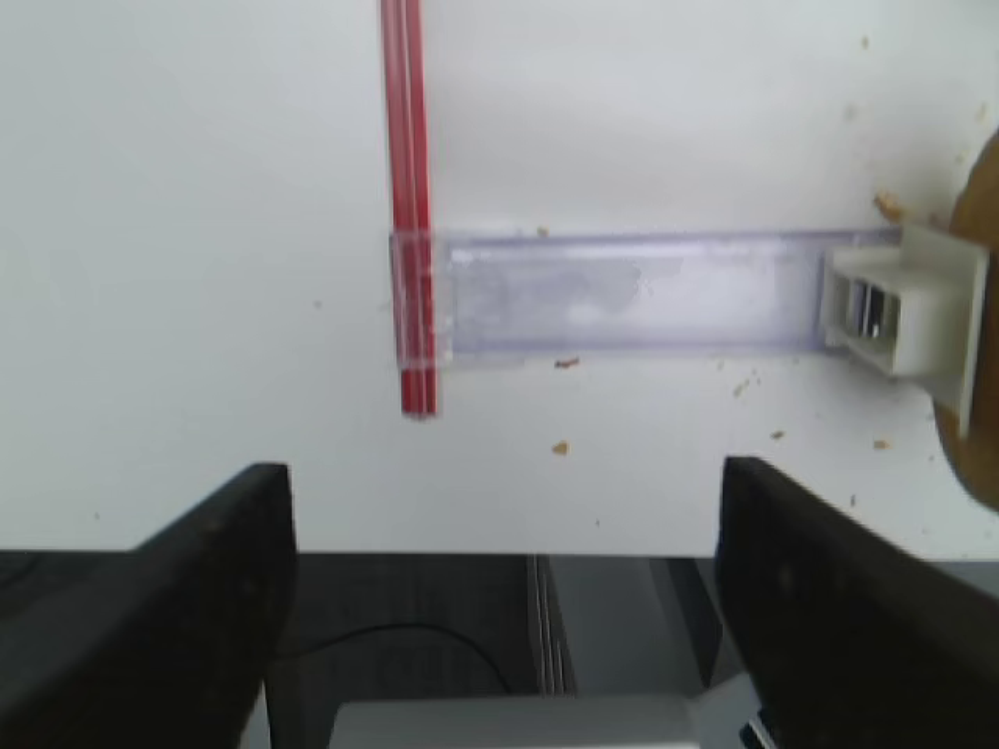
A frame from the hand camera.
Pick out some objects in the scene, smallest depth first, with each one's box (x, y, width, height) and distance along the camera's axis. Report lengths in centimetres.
1. white plastic bracket: [821, 225, 169, 212]; 17.5 cm
2. red stick: [381, 0, 56, 417]; 20.3 cm
3. clear plastic strip: [401, 229, 498, 138]; 22.3 cm

